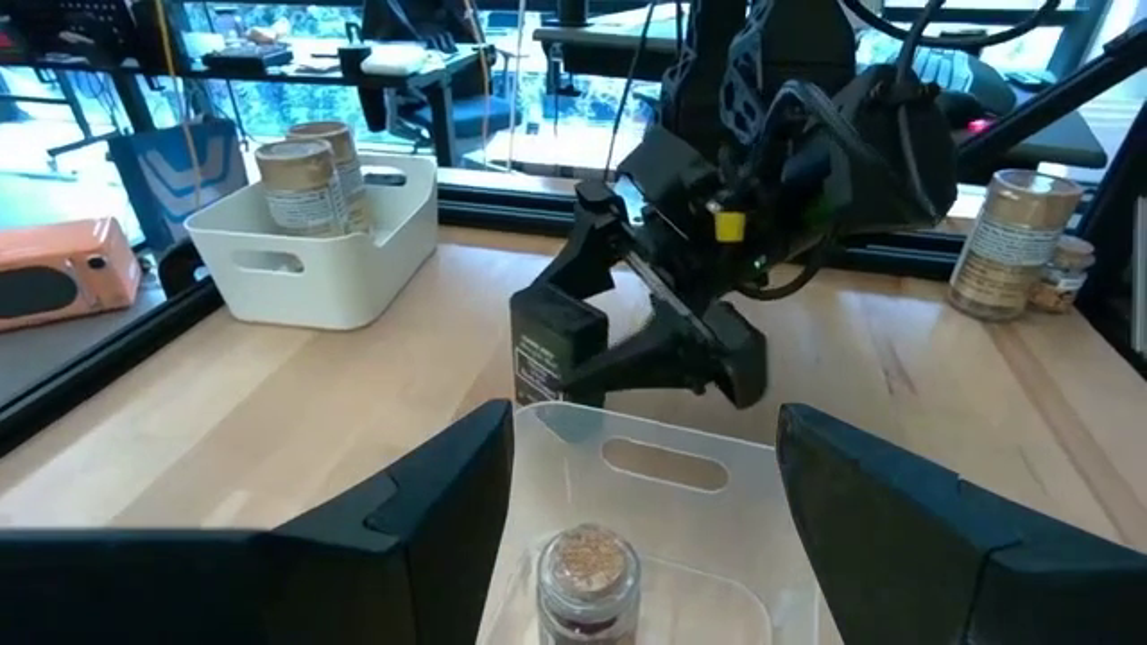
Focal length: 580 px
the tan spice cylinder at column 1033, row 199 maximum length (cm): 12
nearer the camera, the translucent white tray at column 707, row 527 or the tan spice cylinder at column 1033, row 199: translucent white tray
Euclidean the translucent white tray at column 707, row 527–the tan spice cylinder at column 1033, row 199 (cm): 35
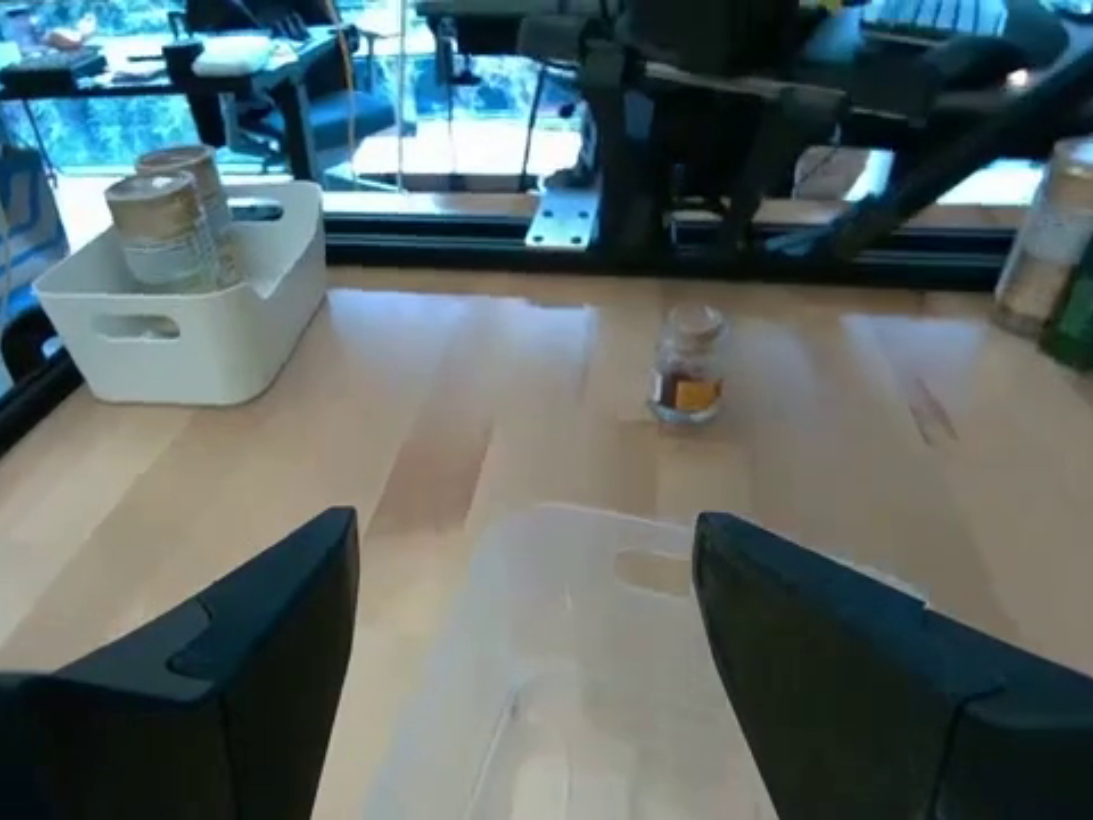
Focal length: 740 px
the jar at column 686, row 399 maximum length (cm): 7
nearer the camera, the translucent white tray at column 568, row 725 or the jar at column 686, row 399: translucent white tray
Euclidean the jar at column 686, row 399–the translucent white tray at column 568, row 725 (cm): 21
